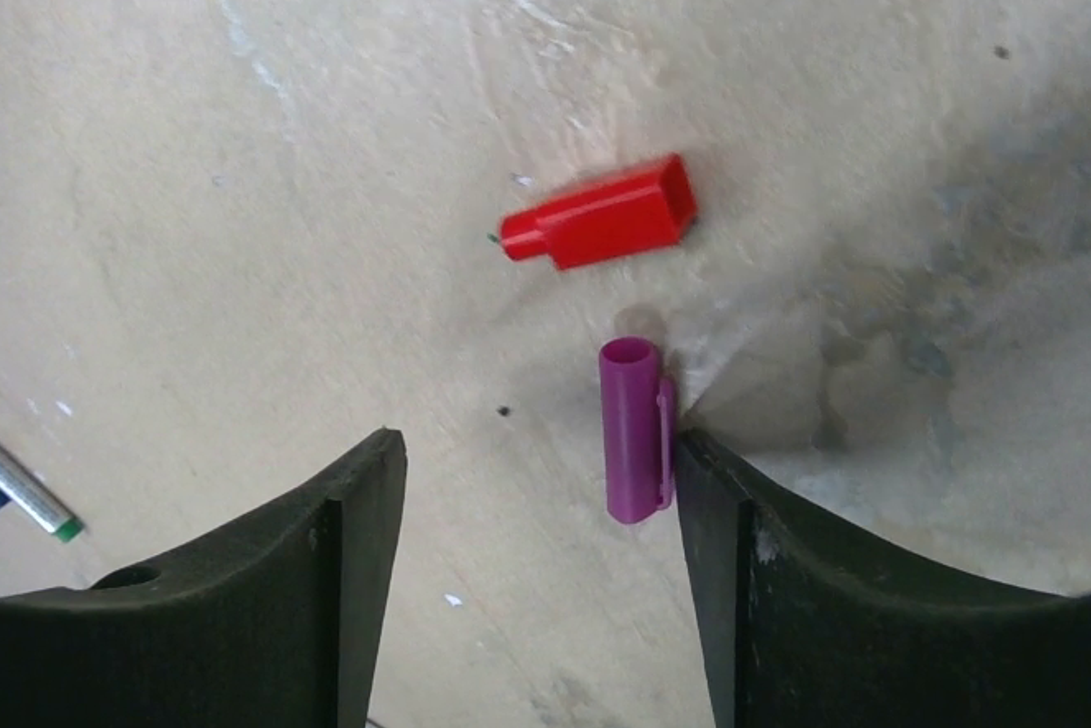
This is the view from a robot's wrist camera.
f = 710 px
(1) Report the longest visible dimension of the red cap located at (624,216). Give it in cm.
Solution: 3.4
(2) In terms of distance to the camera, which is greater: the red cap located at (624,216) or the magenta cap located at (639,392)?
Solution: magenta cap
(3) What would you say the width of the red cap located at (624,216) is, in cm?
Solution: 1.2
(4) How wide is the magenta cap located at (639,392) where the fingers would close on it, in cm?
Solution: 1.4
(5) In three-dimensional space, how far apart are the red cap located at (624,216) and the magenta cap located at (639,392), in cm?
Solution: 3.8
